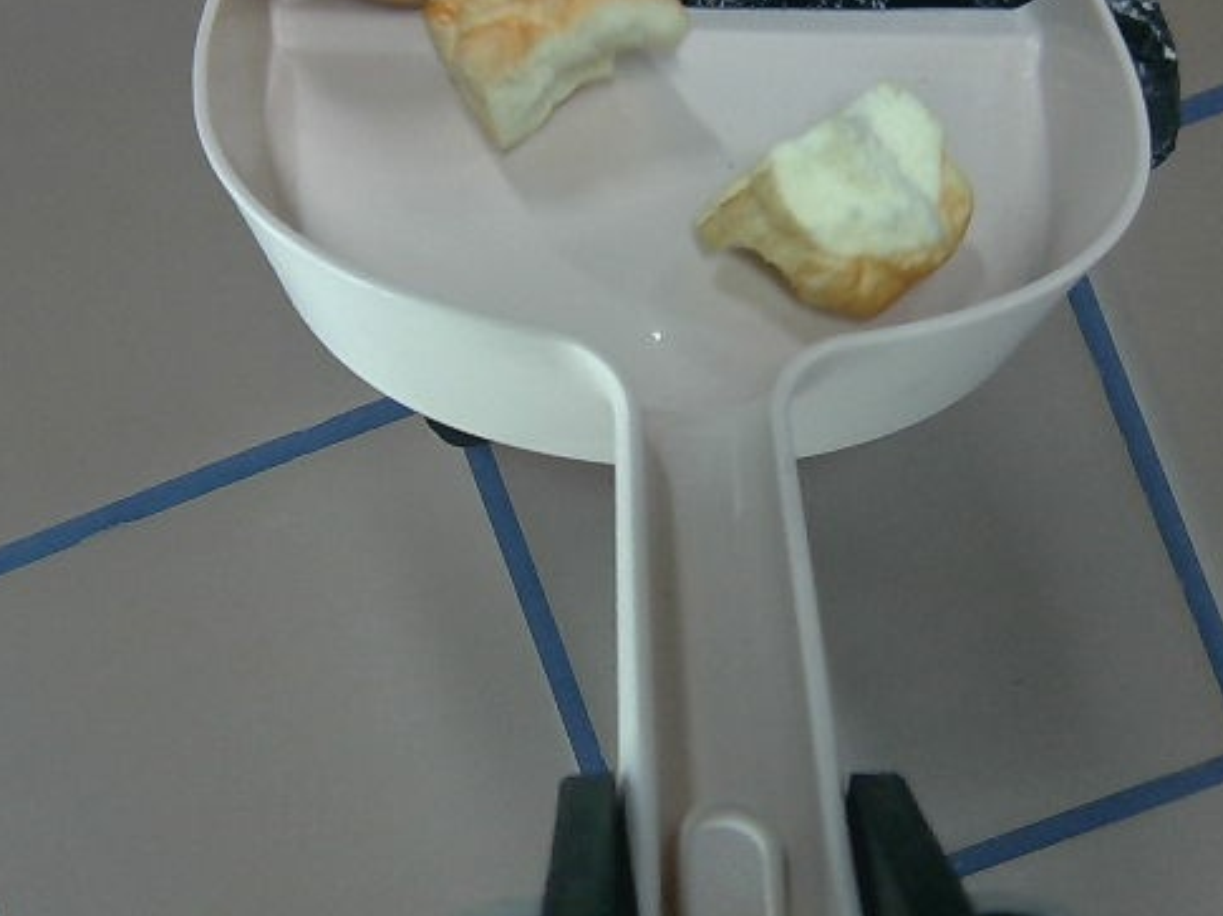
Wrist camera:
Before I do anything, I need to know how wide the pale yellow chunk at (853, 205) is.
Answer:
5.0 cm, roughly.
Distance of the golden-brown chunk at (548, 13) from the lens?
Answer:
That's 27.0 cm.
